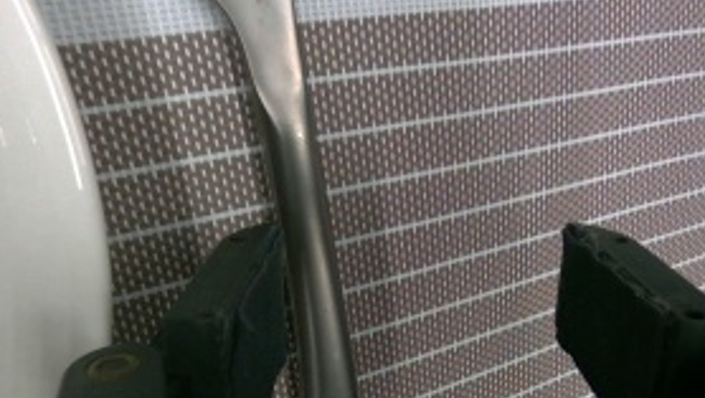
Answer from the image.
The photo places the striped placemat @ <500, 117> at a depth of 14.2 cm.
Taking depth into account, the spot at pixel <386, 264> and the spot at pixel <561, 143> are 6.1 cm apart.
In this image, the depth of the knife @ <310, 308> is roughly 12.7 cm.
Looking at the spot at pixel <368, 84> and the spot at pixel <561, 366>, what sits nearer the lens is the spot at pixel <368, 84>.
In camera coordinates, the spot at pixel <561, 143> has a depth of 15.2 cm.
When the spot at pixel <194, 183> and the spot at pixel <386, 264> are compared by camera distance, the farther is the spot at pixel <386, 264>.
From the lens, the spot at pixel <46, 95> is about 7.3 cm away.
